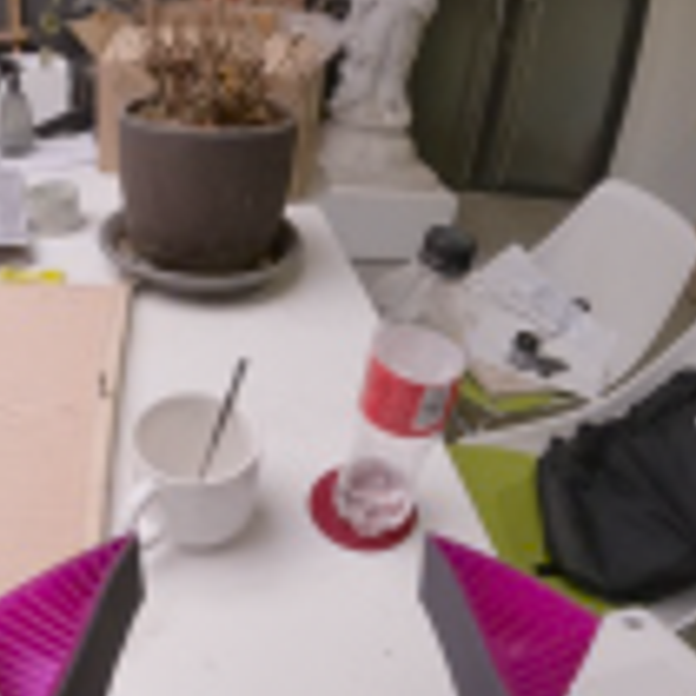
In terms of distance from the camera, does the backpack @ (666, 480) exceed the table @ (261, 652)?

yep

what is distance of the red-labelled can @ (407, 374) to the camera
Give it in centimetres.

34 cm

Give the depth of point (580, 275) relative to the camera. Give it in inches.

54 in

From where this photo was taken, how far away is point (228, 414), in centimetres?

41 cm

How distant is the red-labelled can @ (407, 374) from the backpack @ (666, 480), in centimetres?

62 cm

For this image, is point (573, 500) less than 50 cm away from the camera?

nope

